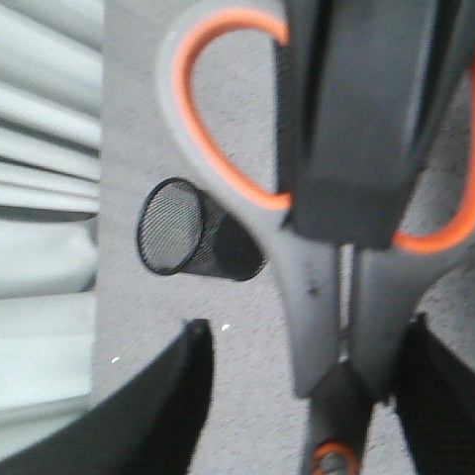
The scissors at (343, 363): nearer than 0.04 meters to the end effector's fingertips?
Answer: yes
